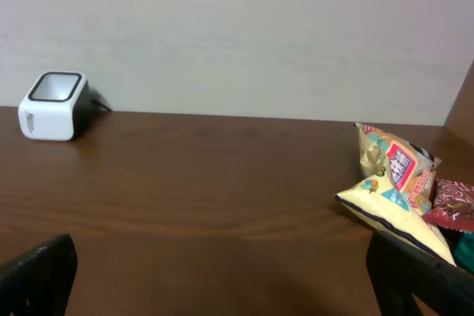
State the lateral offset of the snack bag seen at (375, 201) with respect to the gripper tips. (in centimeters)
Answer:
For the snack bag seen at (375, 201): 17.3 centimeters right.
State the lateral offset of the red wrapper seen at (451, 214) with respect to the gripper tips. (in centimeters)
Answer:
For the red wrapper seen at (451, 214): 26.3 centimeters right.
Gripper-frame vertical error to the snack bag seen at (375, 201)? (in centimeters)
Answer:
The up/down offset of the snack bag seen at (375, 201) from the tool axis, in the gripper frame, is 10.4 centimeters down.
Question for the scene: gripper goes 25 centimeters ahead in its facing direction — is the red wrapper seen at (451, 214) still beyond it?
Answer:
No
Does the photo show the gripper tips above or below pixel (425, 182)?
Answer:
The gripper tips appear below pixel (425, 182) in the photo.
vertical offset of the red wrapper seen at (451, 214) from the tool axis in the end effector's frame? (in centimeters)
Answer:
The TCP, moving up or down in gripper coordinates to center on the red wrapper seen at (451, 214), needs to go 12.1 centimeters down.
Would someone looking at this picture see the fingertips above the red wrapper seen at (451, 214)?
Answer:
No.
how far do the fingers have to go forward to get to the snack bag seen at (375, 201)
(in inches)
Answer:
Estimated 7.7 inches.
